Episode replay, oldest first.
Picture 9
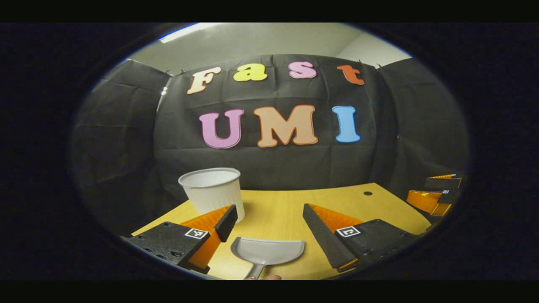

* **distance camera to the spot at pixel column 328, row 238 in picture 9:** 6.5 centimeters
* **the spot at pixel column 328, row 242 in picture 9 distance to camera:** 6.3 centimeters
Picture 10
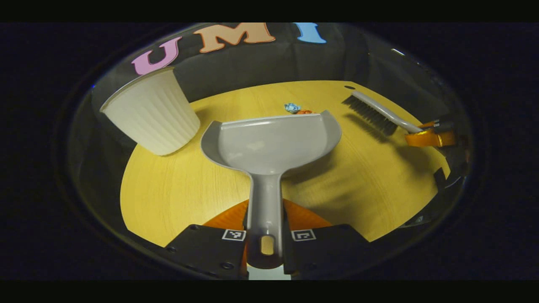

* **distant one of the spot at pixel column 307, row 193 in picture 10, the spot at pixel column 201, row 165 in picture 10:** the spot at pixel column 201, row 165 in picture 10
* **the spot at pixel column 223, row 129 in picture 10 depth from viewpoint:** 24.1 centimeters
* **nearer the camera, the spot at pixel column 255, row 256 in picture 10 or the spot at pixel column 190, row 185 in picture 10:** the spot at pixel column 255, row 256 in picture 10
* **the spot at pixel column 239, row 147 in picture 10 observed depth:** 21.7 centimeters
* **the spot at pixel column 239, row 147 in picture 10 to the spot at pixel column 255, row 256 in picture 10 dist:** 17.9 centimeters
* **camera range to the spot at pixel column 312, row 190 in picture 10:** 18.3 centimeters
